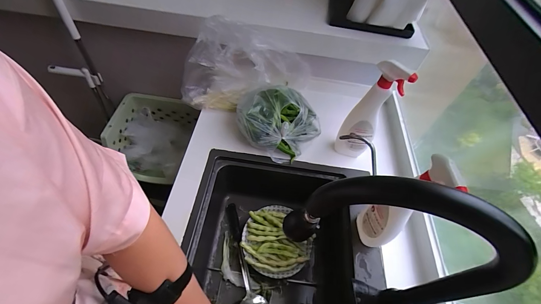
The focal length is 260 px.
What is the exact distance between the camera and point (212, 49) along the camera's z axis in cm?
68.3

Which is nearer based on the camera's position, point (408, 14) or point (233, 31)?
point (233, 31)

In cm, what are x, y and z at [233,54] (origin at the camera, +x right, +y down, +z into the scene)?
(-10.5, -27.4, 72.6)

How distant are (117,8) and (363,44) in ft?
2.283

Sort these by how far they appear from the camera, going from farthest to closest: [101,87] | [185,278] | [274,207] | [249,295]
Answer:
[101,87] → [274,207] → [249,295] → [185,278]

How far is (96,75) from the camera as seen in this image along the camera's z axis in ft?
2.841

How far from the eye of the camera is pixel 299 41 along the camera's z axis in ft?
2.413

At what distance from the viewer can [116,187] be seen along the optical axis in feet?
0.934

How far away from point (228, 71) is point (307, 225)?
21.87 inches

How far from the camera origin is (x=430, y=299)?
36.9 centimetres

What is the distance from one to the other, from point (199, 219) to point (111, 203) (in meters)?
0.374

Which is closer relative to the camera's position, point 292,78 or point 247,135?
point 247,135

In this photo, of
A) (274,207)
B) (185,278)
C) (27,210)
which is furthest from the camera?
(274,207)

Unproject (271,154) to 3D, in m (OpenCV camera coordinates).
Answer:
(0.004, 0.007, 0.733)

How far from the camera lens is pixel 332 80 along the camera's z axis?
872 mm

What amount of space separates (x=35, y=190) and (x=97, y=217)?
7.7 centimetres

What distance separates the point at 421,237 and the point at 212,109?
0.774 m

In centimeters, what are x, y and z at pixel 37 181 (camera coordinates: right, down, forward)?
(-17.9, 2.2, 19.7)

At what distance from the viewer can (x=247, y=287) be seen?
2.303 ft

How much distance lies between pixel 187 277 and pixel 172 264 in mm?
43

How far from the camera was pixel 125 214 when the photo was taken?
0.295 metres

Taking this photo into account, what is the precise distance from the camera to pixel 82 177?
244 millimetres

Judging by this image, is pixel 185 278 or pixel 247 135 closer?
pixel 185 278
